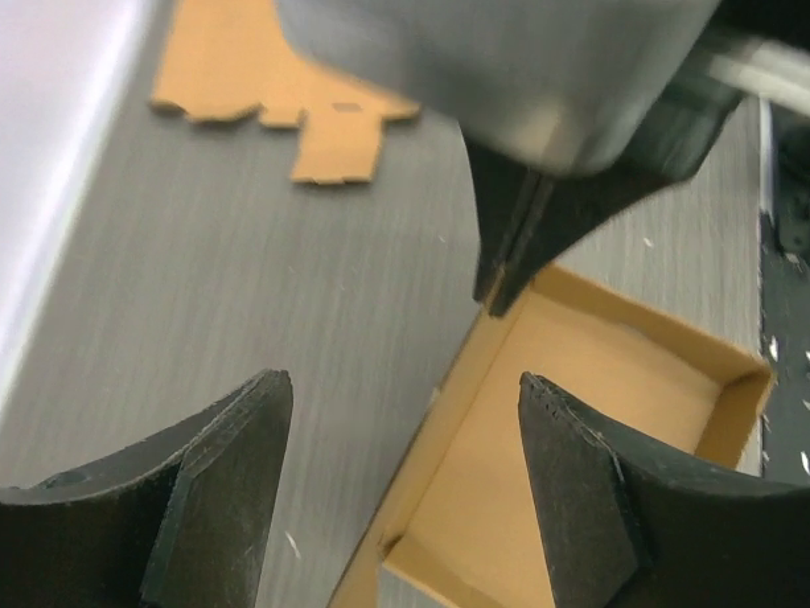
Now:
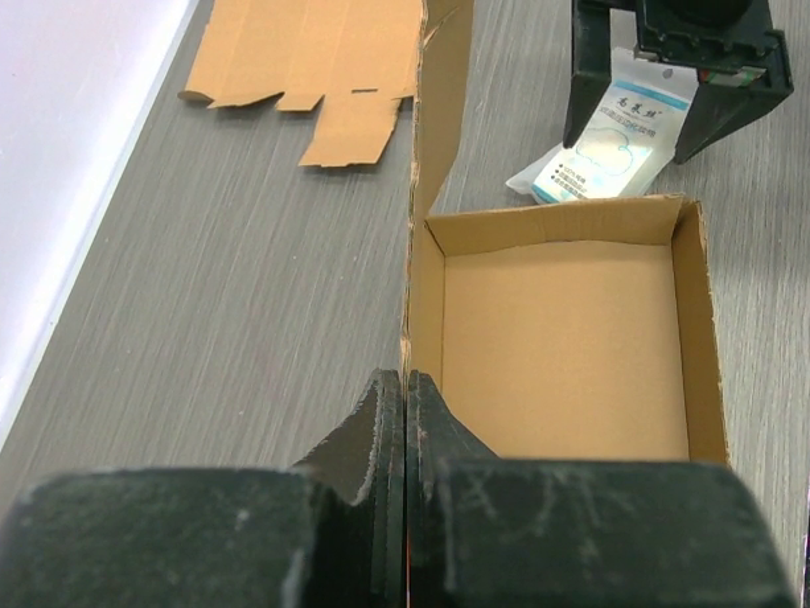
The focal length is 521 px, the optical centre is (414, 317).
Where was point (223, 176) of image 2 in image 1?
[206, 188]
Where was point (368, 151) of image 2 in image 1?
[360, 167]
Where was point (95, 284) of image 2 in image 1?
[70, 301]
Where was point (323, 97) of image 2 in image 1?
[304, 112]
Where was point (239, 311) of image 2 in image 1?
[239, 323]
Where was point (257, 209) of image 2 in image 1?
[246, 222]
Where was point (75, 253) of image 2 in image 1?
[41, 268]
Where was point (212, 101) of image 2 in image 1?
[183, 111]
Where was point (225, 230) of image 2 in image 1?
[214, 243]
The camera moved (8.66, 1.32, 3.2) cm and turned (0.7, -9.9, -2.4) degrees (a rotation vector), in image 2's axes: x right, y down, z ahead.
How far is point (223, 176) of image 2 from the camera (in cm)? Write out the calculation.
In image 1: (206, 188)
Lens distortion: small
With the camera's turn undone = (206, 188) rotated by (-0.7, 9.9, 2.4) degrees = (310, 195)
Disparity in x = 310 − 223 = 87 px
Pixels from centre = 310 − 414 = -104 px
Depth = (focal length × move right − pixels from centre × move ahead) / disparity = (521 × 8.66 − (-104) × 3.2) / 87 = (4511.86 − (-332.8)) / 87 = 4844.66 / 87 = 55.7 cm
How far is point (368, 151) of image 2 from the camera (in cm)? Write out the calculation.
In image 1: (360, 167)
Lens distortion: small
With the camera's turn undone = (360, 167) rotated by (-0.7, 9.9, 2.4) degrees = (456, 174)
Disparity in x = 456 − 368 = 88 px
Pixels from centre = 456 − 414 = 42 px
Depth = (focal length × move right − pixels from centre × move ahead) / disparity = (521 × 8.66 − 42 × 3.2) / 88 = (4511.86 − 134.4) / 88 = 4377.46 / 88 = 49.7 cm
